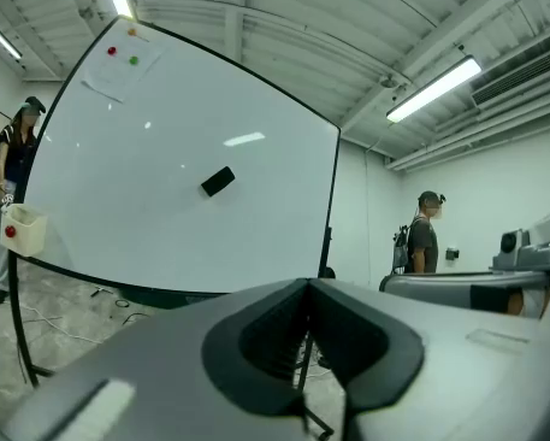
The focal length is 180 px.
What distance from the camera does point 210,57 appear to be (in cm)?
47.6

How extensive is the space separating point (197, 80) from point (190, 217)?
43.4 cm

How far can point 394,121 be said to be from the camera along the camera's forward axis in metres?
1.432

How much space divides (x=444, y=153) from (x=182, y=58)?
2830 mm

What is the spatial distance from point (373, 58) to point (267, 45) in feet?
3.224

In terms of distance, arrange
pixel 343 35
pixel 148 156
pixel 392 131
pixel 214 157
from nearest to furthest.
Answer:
1. pixel 148 156
2. pixel 214 157
3. pixel 343 35
4. pixel 392 131

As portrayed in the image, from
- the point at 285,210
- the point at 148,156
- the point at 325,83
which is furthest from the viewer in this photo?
the point at 325,83

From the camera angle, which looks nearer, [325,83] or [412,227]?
[412,227]

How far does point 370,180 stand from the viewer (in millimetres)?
2286

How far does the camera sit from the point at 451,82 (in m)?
0.738

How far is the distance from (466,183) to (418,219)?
1.196 meters

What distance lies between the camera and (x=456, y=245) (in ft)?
4.989

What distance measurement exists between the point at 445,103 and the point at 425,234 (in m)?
1.486

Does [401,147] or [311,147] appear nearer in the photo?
[311,147]

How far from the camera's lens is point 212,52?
0.476 meters

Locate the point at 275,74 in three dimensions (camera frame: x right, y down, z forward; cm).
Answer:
(-6.0, -153.7, 157.0)

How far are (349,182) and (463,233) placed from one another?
1.581 meters

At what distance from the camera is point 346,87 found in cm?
148.8

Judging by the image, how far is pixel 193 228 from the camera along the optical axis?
1.748ft

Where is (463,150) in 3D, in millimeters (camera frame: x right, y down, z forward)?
(2289, -799, 1376)

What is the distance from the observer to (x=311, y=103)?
187.1 cm

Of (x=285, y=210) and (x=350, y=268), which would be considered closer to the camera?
(x=285, y=210)

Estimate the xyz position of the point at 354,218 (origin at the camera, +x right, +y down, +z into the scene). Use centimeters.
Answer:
(100.1, -0.5, 216.3)
